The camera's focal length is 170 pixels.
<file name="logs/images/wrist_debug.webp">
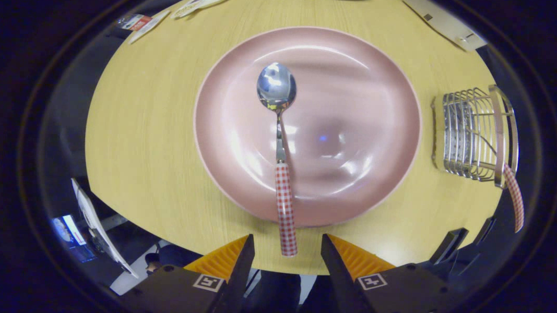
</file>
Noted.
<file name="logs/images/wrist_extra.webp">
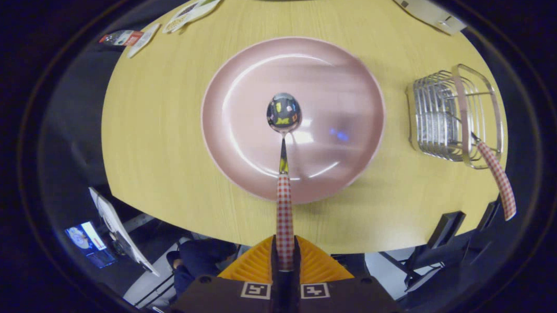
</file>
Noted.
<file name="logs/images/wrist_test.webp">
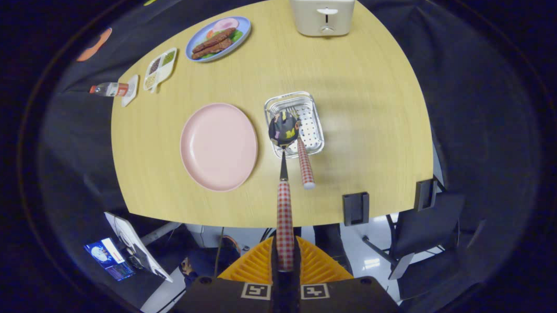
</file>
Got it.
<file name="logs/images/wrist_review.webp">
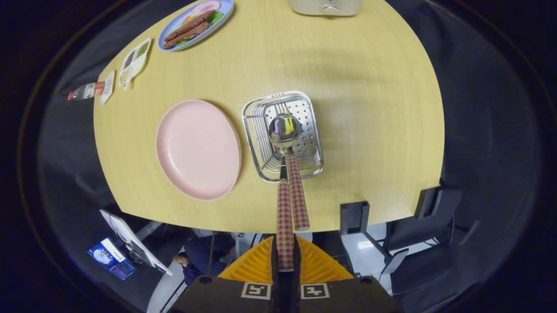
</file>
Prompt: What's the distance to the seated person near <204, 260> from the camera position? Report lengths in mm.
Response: 814

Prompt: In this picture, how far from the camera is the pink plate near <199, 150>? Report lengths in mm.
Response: 299

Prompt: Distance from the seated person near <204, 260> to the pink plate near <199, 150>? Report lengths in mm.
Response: 997

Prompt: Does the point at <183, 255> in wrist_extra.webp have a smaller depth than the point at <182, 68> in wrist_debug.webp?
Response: no

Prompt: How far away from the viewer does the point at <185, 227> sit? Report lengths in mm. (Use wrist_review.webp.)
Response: 1370

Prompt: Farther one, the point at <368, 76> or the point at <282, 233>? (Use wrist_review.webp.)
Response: point at <368, 76>

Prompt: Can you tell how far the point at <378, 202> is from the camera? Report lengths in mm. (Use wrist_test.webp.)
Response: 297

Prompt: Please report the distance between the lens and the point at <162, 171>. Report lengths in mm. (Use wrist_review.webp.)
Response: 337

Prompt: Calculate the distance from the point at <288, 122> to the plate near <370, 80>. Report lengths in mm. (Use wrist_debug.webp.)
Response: 96

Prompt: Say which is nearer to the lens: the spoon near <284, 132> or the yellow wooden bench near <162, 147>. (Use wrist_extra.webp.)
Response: spoon

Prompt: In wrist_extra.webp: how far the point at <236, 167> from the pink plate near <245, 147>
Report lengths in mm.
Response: 28

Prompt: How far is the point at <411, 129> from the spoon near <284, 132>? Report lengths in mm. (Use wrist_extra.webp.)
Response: 157

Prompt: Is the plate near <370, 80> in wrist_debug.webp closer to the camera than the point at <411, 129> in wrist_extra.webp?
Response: yes

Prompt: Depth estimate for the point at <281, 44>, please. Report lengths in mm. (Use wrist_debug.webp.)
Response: 132

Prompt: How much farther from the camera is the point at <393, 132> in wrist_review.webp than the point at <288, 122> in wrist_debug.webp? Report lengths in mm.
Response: 84

